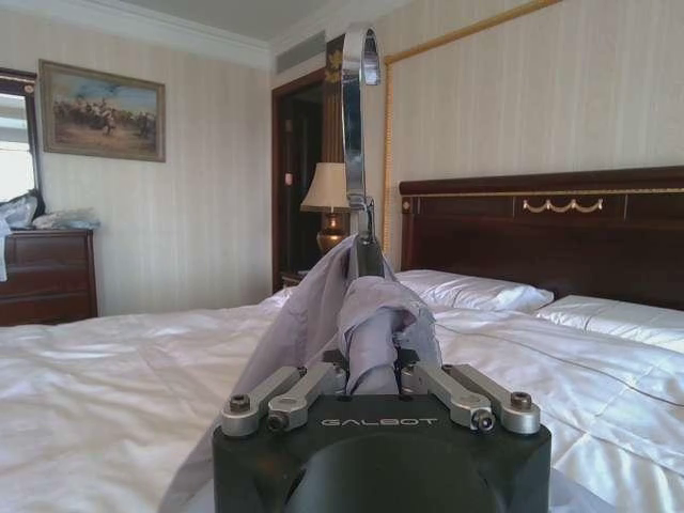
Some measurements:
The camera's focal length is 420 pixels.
Could you work out the distance between pixel x=61, y=232 and pixel x=266, y=285? [centimetres] Write numbers in words. one hundred eighty-seven centimetres
Give the depth of pixel x=554, y=353 relative to the camera. [centimetres] Write numbers in words. one hundred seven centimetres
Is it pixel x=641, y=370 or pixel x=583, y=306 that's closer to the camera? pixel x=641, y=370
Pixel x=583, y=306 from pixel x=231, y=105, distance? [centimetres] Write numbers in words. three hundred twenty-eight centimetres
How far off is pixel x=566, y=106 from whoever took this picture? [centimetres] Write numbers in words. one hundred eighty-nine centimetres
